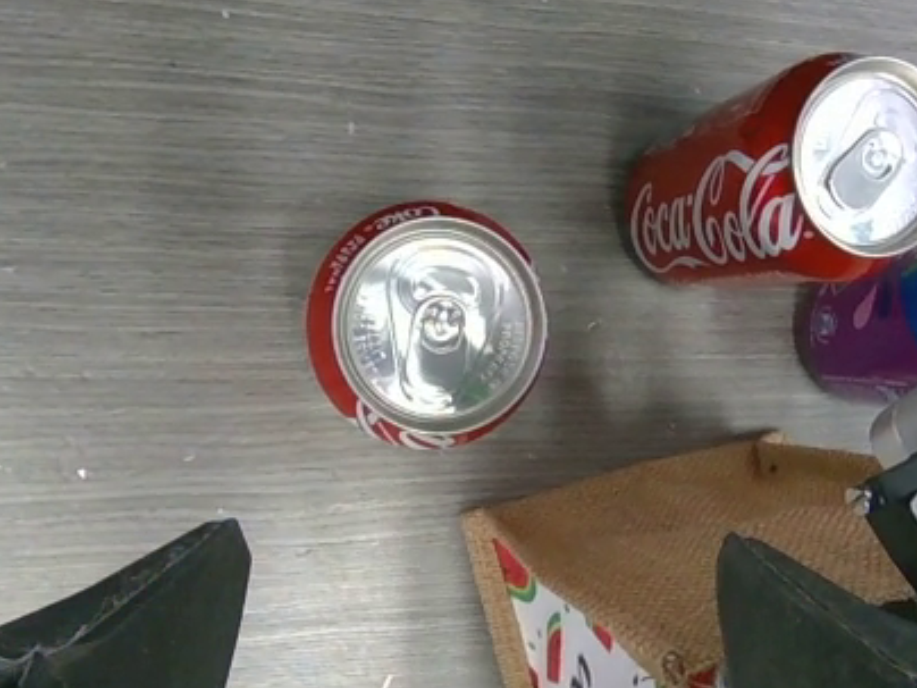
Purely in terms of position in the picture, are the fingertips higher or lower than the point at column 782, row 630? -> Higher.
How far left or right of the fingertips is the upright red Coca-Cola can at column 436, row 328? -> Left: 0.5 inches.
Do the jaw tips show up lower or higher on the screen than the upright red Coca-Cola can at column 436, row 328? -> Lower.
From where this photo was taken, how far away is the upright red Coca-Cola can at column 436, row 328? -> 8.7 inches.
